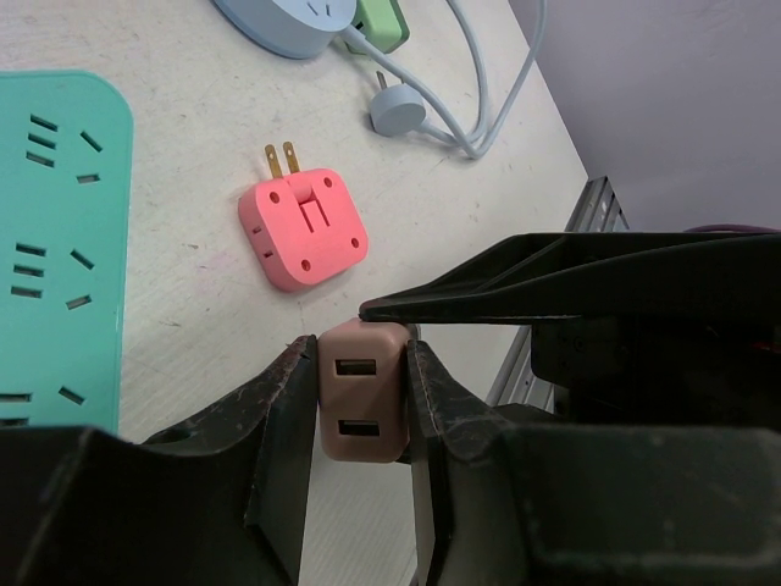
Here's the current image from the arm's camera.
<question>If I'm looking into the lens and want the pink plug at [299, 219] moved next to the teal triangular power strip, do I move it to my right or left?</question>
<answer>right</answer>
<question>Which should a helper touch first if told to work through the objects from right to left in this photo, the round blue socket hub or the teal triangular power strip?</question>
<answer>the round blue socket hub</answer>
<question>If a function returns true when its first argument is nearer the camera, does `check(the teal triangular power strip, the pink plug)` return true?</question>
<answer>yes</answer>
<question>Would the teal triangular power strip need a longer hook than the round blue socket hub to pull it in to the camera?</question>
<answer>no</answer>
